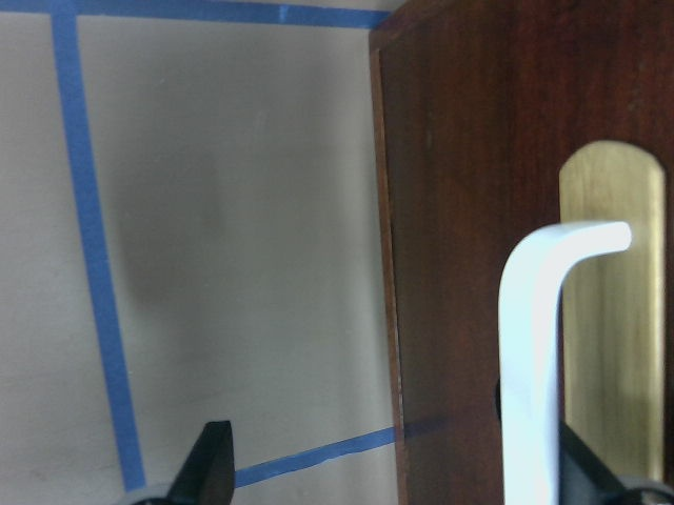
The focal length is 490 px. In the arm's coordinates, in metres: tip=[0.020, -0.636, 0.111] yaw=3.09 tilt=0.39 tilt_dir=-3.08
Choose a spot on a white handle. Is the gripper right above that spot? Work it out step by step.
White handle: at (541, 260)
Going straight down, the gripper lands at: (285, 348)
Error right in the image ~ 0.025 m
Error up in the image ~ 0.057 m
Image right, in the arm's axes = (cos(yaw), sin(yaw)) = (cos(3.09), sin(3.09)) = (-0.999, 0.052)
Image up, in the arm's axes = (-sin(yaw), cos(yaw)) = (-0.052, -0.999)
Move = error right * image right + error up * image up = 0.025 * (-0.999, 0.052) + 0.057 * (-0.052, -0.999) = (-0.028, -0.056) m
Target = tip + move = (0.020, -0.636) + (-0.028, -0.056) = (-0.008, -0.692) m
Distance to move = sqrt((-0.028)**2 + (-0.056)**2) = 0.063 m
Lined up (within 0.02 m)? 0.063 >= 0.02, so no
